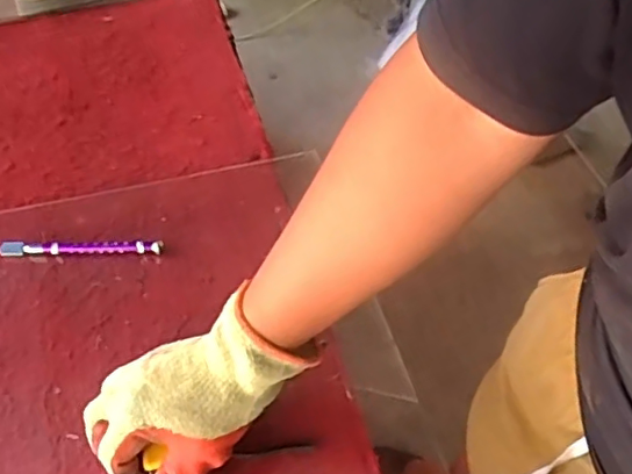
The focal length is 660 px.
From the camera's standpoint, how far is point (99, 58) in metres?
0.973

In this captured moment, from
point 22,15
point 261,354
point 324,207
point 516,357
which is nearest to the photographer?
point 324,207

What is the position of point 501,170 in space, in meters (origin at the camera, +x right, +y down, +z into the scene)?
(0.110, -0.039, 0.401)

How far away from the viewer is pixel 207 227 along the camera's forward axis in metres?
0.740

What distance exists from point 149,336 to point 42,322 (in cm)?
11.3

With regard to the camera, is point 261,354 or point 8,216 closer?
point 261,354

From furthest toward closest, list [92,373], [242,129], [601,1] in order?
[242,129]
[92,373]
[601,1]

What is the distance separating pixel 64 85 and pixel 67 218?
288 millimetres

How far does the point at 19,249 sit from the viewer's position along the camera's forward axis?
0.705 meters

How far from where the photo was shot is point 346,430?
0.579 metres

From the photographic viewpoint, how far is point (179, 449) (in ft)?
1.599

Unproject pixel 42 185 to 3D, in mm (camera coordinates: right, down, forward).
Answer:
(-325, -60, 785)

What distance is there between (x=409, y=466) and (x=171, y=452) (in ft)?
3.231

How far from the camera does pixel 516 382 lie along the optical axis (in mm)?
708

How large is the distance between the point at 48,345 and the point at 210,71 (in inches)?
17.56

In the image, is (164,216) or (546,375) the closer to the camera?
(546,375)

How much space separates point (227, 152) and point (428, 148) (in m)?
0.464

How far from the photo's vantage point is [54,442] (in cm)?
55.7

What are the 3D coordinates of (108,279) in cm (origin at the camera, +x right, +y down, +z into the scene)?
(-21.6, 4.5, 68.3)

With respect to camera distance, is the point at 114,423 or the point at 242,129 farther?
the point at 242,129

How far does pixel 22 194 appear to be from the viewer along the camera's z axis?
2.520 feet

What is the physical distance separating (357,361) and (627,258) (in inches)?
11.84

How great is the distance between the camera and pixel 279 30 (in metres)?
2.790
